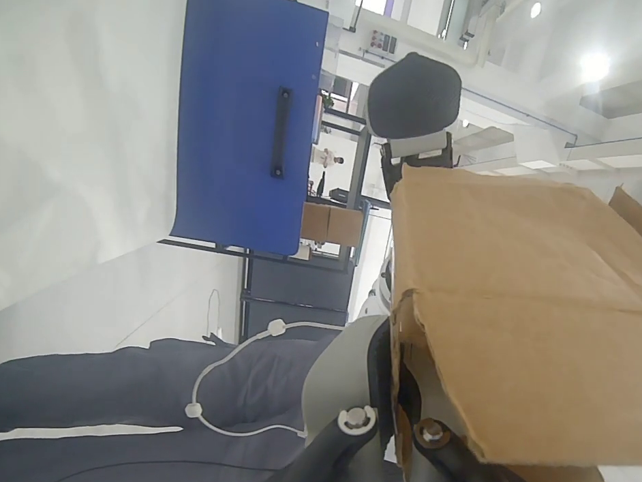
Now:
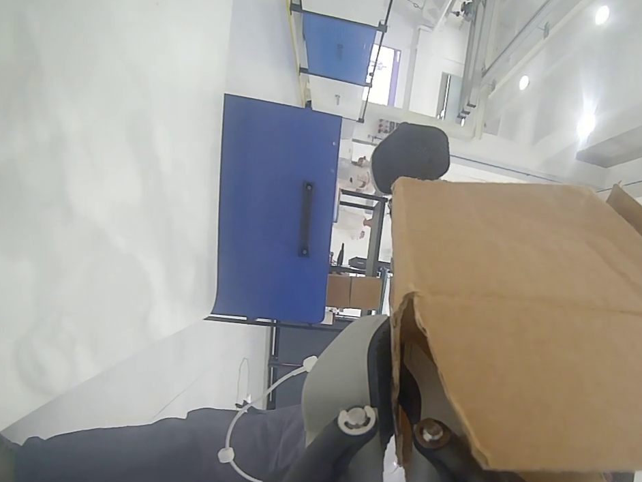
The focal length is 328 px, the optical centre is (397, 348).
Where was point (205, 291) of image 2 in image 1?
[163, 208]
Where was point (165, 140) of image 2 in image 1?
[115, 20]
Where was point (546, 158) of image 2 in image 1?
[549, 100]
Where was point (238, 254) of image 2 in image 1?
[202, 169]
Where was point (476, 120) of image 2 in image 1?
[479, 46]
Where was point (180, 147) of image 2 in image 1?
[134, 31]
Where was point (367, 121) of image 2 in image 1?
[359, 31]
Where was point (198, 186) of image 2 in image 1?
[155, 81]
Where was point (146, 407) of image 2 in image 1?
[107, 335]
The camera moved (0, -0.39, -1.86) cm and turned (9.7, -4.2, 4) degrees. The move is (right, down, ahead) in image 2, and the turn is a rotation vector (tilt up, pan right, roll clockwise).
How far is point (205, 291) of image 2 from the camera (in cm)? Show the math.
Match in image 1: (163, 208)
Lens distortion: too large to triangulate
Depth by eye ≈ 51.0 cm
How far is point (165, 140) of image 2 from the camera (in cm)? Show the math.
Match in image 1: (115, 20)
Lens distortion: too large to triangulate
Depth by eye ≈ 33.5 cm
